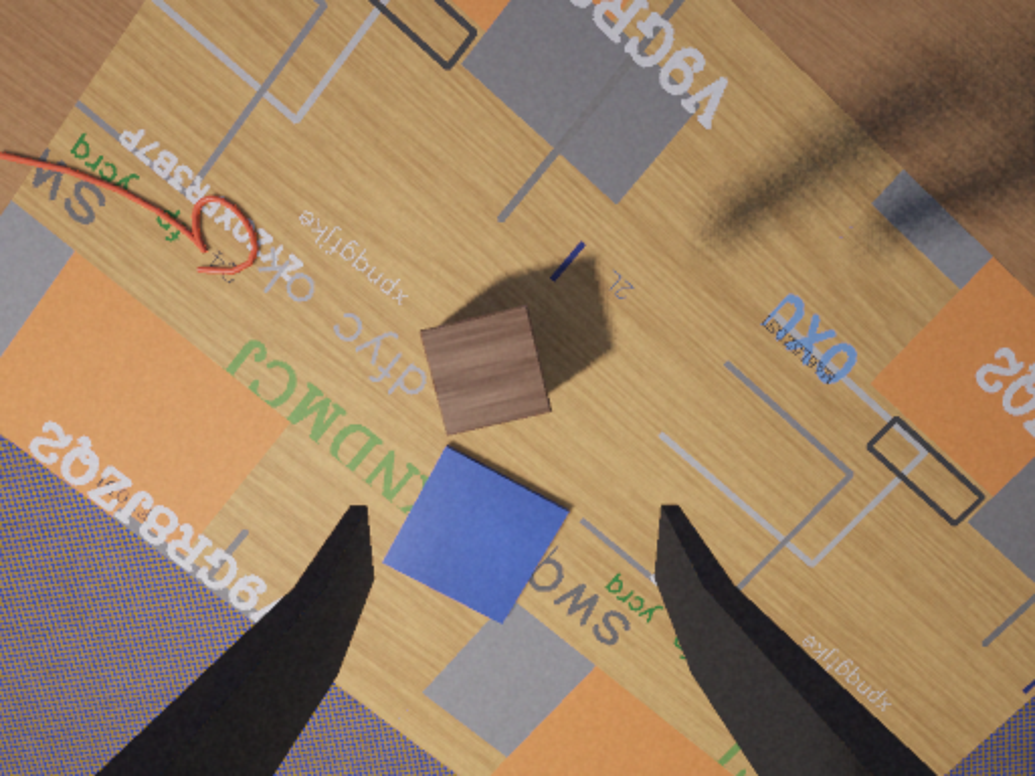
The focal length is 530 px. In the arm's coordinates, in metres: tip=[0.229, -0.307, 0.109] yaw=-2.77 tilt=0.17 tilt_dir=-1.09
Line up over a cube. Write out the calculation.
Cube: at (486, 370)
Going straight down, the gripper lands at: (519, 407)
Error right in the image ≈ -0.014 m
Error up in the image ≈ 0.027 m
Image right, in the arm's axes = (cos(yaw), sin(yaw)) = (cos(-2.77), sin(-2.77)) = (-0.932, -0.363)
Image up, in the arm's axes = (-sin(yaw), cos(yaw)) = (0.363, -0.932)
Move = error right · image right + error up · image up = -0.014 · (-0.932, -0.363) + 0.027 · (0.363, -0.932) = (0.023, -0.020) m
New position = tip + move = (0.229, -0.307) + (0.023, -0.020) = (0.252, -0.327) m
Length of the move = √(0.023² + (-0.020)²) = 0.030 m
Lined up already (within 0.02 m)? 0.030 ≥ 0.02, so no
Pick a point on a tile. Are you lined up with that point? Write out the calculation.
Tile: at (476, 534)
Going straight down, the gripper lands at: (519, 407)
Error right in the image ≈ -0.024 m
Error up in the image ≈ -0.072 m
Image right, in the arm's axes = (cos(yaw), sin(yaw)) = (cos(-2.77), sin(-2.77)) = (-0.932, -0.363)
Image up, in the arm's axes = (-sin(yaw), cos(yaw)) = (0.363, -0.932)
Move = error right · image right + error up · image up = -0.024 · (-0.932, -0.363) + (-0.072) · (0.363, -0.932) = (-0.004, 0.076) m
New position = tip + move = (0.229, -0.307) + (-0.004, 0.076) = (0.225, -0.231) m
Length of the move = √((-0.004)² + 0.076²) = 0.076 m
Lined up (within 0.02 m)? 0.076 ≥ 0.02, so no
